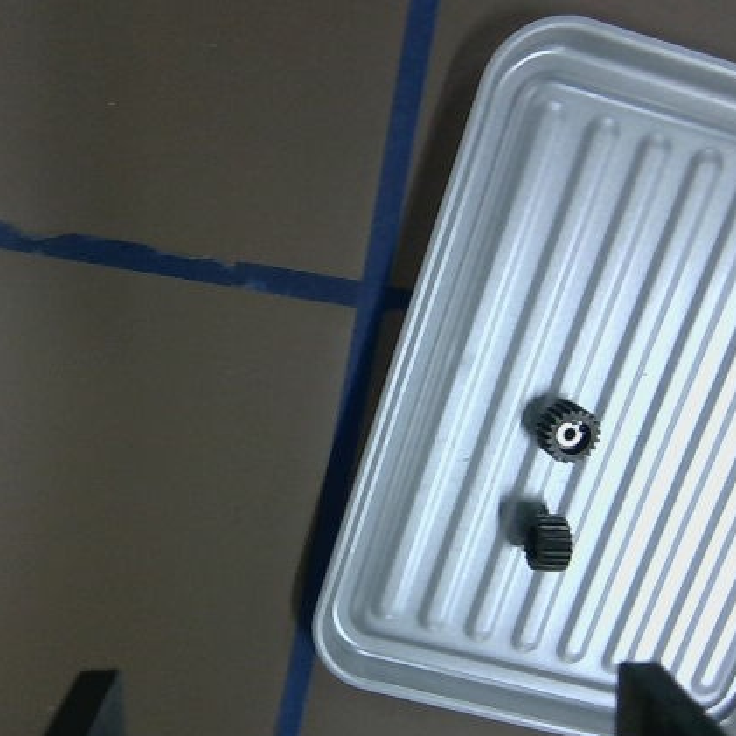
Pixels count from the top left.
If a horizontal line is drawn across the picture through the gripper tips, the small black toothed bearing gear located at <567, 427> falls above it.
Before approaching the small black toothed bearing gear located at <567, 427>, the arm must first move 8.6 cm to the right and 2.8 cm up.
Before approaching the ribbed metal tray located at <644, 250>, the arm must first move 11.1 cm to the right and 9.3 cm up.
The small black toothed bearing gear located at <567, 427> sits 30.3 cm from the camera.
